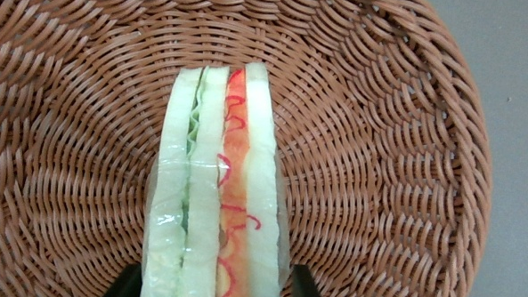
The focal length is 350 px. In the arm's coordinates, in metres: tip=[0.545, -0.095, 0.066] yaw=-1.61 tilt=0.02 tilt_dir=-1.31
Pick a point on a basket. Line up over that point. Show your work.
Basket: pixel (377, 172)
Going straight down, the gripper lands at: (219, 277)
Error right in the picture: about 0.097 m
Error up in the picture: about 0.039 m
Picture right, in the arm's axes = (cos(yaw), sin(yaw)) = (cos(-1.61), sin(-1.61)) = (-0.039, -0.999)
Picture up, in the arm's axes = (-sin(yaw), cos(yaw)) = (0.999, -0.039)
Move = error right * picture right + error up * picture up = 0.097 * (-0.039, -0.999) + 0.039 * (0.999, -0.039) = (0.035, -0.098) m
Goal = tip + move = (0.545, -0.095) + (0.035, -0.098) = (0.580, -0.193) m
Distance to move = sqrt(0.035^2 + (-0.098)^2) = 0.104 m
Lined up before moving (within 0.02 m)? 0.104 >= 0.02, so no
